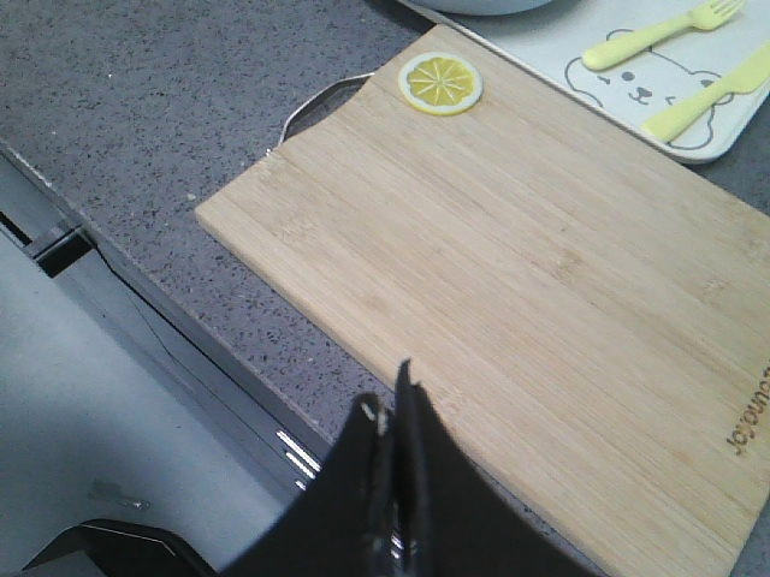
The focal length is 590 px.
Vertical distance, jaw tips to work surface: 193 millimetres
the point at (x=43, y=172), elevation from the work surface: 0 millimetres
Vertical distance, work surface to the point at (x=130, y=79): 0 millimetres
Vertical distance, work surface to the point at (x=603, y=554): 17 millimetres
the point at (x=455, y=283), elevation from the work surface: 17 millimetres
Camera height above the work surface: 309 millimetres
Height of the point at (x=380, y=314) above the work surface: 16 millimetres
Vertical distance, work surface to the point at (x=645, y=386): 19 millimetres
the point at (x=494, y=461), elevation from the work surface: 16 millimetres
